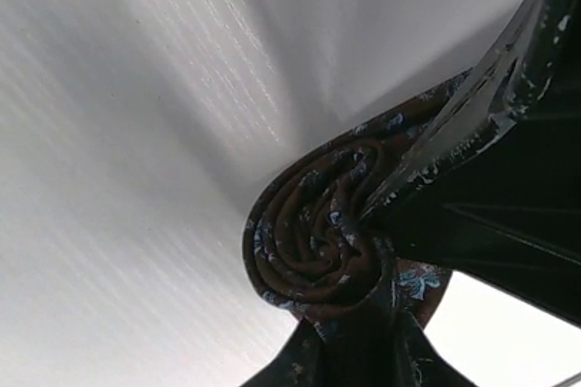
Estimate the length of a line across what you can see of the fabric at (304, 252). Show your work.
Physical span ≈ 4.4 cm
Edge pixels: (244, 248), (413, 260)
Span in pixels = √((413 − 244)² + (260 − 248)²) = 169 px
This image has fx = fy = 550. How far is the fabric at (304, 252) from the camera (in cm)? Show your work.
Depth = focal length × physical span ÷ span in pixels = 550 × 4.4 ÷ 169 = 14.3 cm
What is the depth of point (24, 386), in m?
0.172
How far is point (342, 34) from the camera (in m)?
0.140
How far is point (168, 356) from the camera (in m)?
0.181
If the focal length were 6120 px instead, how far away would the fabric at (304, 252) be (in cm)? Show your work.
Depth = focal length × physical span ÷ span in pixels = 6120 × 4.4 ÷ 169 = 159.3 cm
